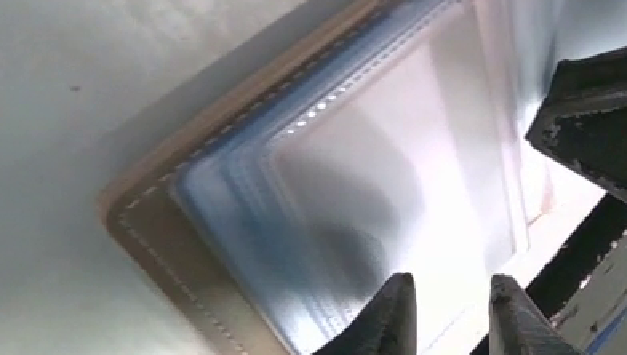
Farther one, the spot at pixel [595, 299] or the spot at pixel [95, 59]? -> The spot at pixel [595, 299] lies farther out.
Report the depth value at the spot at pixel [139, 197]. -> The depth is 116 millimeters.
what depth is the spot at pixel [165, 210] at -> About 119 millimeters.
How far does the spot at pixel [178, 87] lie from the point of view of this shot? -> The depth is 114 millimeters.
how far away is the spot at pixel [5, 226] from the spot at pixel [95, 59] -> 28 millimeters or so.
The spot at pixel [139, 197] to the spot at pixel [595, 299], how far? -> About 220 millimeters apart.
